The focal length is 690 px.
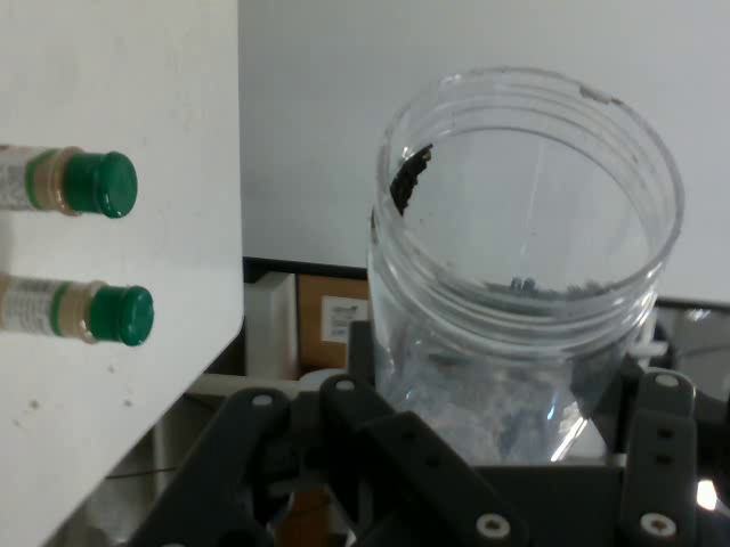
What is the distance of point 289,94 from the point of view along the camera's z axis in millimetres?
1058

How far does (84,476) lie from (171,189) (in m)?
0.265

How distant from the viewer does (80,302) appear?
402 millimetres

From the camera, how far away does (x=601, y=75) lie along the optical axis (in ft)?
3.131

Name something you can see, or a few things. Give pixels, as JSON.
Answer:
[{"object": "jar", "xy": [524, 285]}]

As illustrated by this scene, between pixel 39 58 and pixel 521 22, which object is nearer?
pixel 39 58

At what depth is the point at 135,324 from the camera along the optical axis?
405 mm

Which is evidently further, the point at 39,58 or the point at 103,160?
the point at 39,58

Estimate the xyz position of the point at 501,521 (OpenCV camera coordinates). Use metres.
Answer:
(0.018, 0.034, 0.094)

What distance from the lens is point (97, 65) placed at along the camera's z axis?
51.9 cm

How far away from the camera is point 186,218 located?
68.9 centimetres

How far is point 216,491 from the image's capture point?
11.0 cm

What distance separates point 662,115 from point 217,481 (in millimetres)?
984

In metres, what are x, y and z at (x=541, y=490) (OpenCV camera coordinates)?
(0.028, 0.035, 0.112)

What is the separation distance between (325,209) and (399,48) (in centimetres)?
28.0

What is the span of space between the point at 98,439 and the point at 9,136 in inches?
10.17

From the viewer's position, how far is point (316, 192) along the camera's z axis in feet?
3.669

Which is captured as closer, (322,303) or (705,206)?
(705,206)
